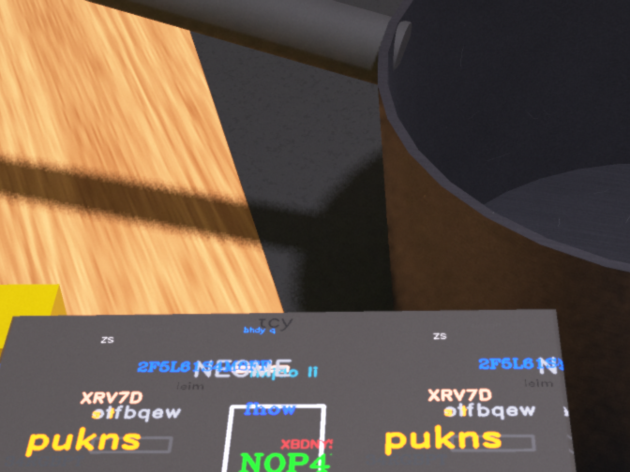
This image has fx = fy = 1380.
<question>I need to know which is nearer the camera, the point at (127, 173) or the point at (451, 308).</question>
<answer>the point at (451, 308)</answer>
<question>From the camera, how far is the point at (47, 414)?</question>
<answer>24.5 cm</answer>
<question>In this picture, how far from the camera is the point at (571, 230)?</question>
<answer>52.1 cm</answer>
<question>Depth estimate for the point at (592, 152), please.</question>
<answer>54.4 cm</answer>
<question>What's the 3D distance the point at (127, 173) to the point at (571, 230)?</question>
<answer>18.4 cm</answer>
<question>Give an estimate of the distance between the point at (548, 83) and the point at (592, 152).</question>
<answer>4.2 cm</answer>
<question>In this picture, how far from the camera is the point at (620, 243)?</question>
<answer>51.3 cm</answer>
